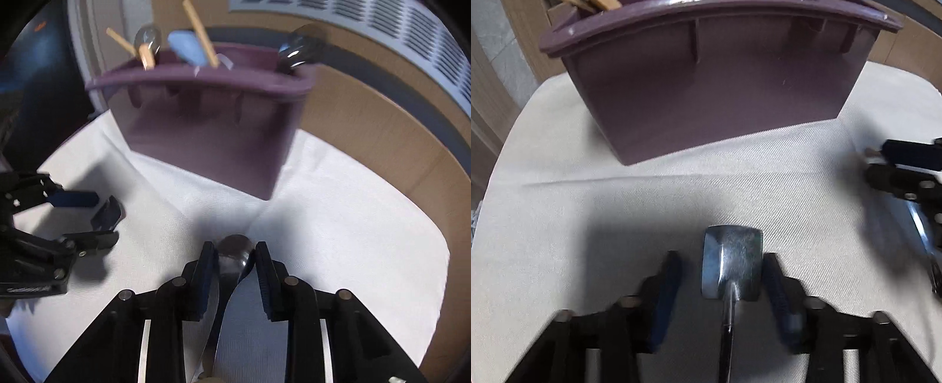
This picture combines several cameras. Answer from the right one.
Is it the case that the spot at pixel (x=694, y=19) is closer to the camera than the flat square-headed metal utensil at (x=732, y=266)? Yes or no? yes
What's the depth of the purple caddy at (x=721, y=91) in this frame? approximately 11.5 cm
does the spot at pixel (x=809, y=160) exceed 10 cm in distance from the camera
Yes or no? yes
